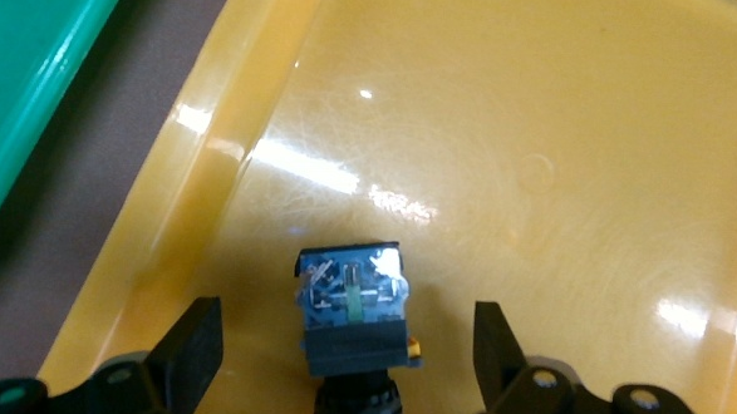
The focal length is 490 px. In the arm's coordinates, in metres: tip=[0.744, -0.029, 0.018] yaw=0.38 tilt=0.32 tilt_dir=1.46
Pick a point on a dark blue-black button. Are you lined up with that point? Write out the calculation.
Dark blue-black button: at (353, 310)
Going straight down, the gripper lands at: (351, 317)
Offset right in the picture ~ -0.001 m
Offset up in the picture ~ 0.004 m
Picture right, in the arm's axes = (cos(yaw), sin(yaw)) = (cos(0.38), sin(0.38)) = (0.929, 0.371)
Picture up, in the arm's axes = (-sin(yaw), cos(yaw)) = (-0.371, 0.929)
Move = offset right * picture right + offset up * picture up = -0.001 * (0.929, 0.371) + 0.004 * (-0.371, 0.929) = (-0.002, 0.003) m
Goal = tip + move = (0.744, -0.029) + (-0.002, 0.003) = (0.742, -0.026) m
Distance to move = sqrt((-0.002)**2 + 0.003**2) = 0.004 m
Lined up (within 0.02 m)? 0.004 < 0.02, so yes
